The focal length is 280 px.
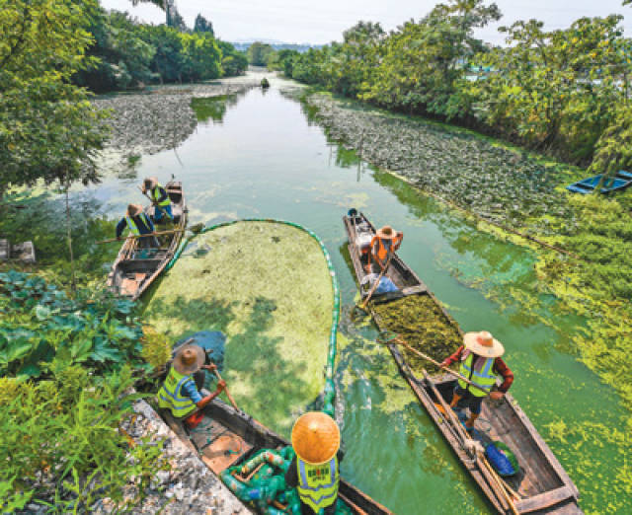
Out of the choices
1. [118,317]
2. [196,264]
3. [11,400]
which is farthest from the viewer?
[196,264]

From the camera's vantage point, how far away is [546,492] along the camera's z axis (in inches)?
146

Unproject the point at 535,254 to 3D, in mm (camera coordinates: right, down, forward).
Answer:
(7492, -118, 9672)

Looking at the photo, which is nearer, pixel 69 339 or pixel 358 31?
pixel 69 339

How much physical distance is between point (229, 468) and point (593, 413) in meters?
6.42

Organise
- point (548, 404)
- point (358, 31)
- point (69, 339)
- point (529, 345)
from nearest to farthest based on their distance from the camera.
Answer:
point (69, 339), point (548, 404), point (529, 345), point (358, 31)

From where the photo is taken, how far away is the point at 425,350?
591 centimetres

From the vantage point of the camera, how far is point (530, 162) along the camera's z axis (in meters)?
17.5

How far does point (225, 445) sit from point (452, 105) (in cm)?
2941

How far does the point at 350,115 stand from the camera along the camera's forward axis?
99.3ft

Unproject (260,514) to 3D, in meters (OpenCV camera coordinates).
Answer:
(-0.63, 2.89, 3.18)

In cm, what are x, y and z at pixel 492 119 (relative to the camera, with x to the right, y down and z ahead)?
(1302, -1018, 2095)

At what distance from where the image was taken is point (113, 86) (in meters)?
37.8

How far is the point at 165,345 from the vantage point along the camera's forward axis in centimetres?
485

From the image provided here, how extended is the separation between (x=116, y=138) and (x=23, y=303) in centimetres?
2011

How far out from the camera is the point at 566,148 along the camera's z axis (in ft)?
58.4

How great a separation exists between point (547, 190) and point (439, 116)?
18.9 m

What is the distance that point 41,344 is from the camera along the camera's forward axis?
3090 mm

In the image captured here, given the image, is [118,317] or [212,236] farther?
[212,236]

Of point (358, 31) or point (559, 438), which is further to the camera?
point (358, 31)

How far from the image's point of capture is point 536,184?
14.6m

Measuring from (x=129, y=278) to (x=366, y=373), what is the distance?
6724 millimetres

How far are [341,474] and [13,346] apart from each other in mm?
4561
